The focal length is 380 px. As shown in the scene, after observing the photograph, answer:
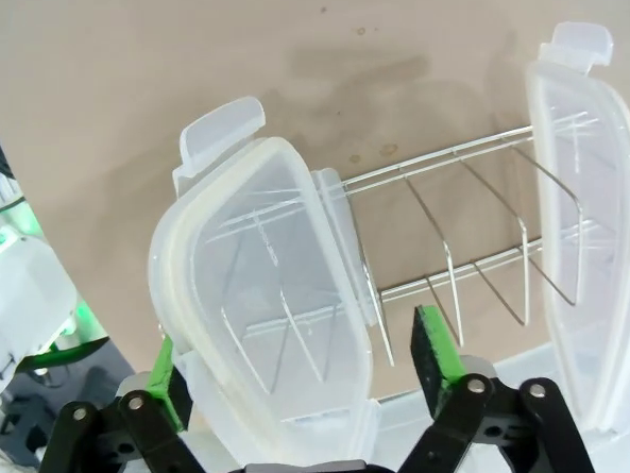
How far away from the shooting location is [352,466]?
2.96 inches

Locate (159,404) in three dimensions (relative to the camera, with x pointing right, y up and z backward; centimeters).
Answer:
(-4.2, -4.6, -9.3)

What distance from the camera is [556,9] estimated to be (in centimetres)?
19.2

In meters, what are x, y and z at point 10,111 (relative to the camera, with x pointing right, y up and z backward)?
(-0.242, 0.100, -0.227)

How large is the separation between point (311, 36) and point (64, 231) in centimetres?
24.3

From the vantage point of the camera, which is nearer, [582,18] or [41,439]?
[582,18]

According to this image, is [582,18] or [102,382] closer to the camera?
[582,18]

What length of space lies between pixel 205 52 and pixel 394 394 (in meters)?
0.33

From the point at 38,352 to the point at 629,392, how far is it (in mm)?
584

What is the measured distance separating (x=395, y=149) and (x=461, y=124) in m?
0.05

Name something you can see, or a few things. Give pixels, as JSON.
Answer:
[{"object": "wire rack", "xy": [431, 158]}]

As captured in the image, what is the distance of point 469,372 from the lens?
9.8cm

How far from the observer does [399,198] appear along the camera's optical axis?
10.03 inches

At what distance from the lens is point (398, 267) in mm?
277

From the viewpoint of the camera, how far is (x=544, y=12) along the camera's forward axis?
194mm

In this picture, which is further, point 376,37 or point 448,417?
point 376,37

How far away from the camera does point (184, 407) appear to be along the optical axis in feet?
0.35

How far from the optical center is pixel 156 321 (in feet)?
1.01
